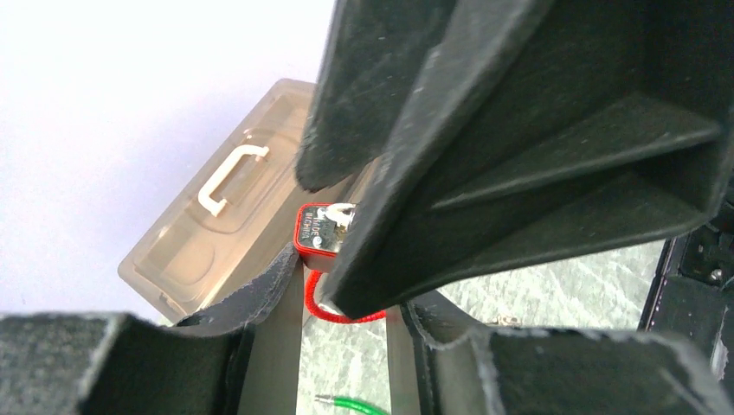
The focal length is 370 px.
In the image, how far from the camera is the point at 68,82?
0.504 m

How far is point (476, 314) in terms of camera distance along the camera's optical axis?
53.7cm

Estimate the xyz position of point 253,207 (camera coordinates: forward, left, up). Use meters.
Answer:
(0.504, 0.152, 0.003)

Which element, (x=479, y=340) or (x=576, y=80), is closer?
(x=479, y=340)

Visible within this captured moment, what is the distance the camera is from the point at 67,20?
0.484 metres

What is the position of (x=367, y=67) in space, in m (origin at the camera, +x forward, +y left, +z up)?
(0.099, 0.000, 0.038)

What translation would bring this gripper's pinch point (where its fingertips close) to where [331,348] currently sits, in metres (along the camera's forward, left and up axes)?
(0.428, 0.048, -0.198)

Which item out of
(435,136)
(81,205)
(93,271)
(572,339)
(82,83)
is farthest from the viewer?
(93,271)

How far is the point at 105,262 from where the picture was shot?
0.613 meters

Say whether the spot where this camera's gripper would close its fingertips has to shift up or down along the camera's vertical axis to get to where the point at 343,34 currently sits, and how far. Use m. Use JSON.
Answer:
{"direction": "up", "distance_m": 0.062}

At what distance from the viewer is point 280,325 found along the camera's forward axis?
0.086 meters

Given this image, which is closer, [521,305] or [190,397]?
[190,397]

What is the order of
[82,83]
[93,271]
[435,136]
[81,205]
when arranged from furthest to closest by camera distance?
1. [93,271]
2. [81,205]
3. [82,83]
4. [435,136]

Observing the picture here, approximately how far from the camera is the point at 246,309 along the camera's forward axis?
82 mm

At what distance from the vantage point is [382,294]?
0.268 feet

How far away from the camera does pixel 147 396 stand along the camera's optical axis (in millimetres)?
40

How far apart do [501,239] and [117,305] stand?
75.2 centimetres

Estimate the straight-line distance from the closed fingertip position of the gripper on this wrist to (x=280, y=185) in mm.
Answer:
385

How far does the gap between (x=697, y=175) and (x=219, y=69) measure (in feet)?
2.368

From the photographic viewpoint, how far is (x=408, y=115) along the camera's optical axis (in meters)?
0.064

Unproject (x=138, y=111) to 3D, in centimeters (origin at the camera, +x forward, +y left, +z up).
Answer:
(58.4, 35.8, 15.5)

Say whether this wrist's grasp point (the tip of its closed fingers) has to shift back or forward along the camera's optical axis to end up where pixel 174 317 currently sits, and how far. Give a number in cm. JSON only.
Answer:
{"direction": "forward", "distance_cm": 29.1}

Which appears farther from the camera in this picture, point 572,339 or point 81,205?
point 81,205

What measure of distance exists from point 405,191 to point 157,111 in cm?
66.2

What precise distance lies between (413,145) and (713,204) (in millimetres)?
59

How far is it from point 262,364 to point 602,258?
0.573 metres

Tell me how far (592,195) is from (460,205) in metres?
0.033
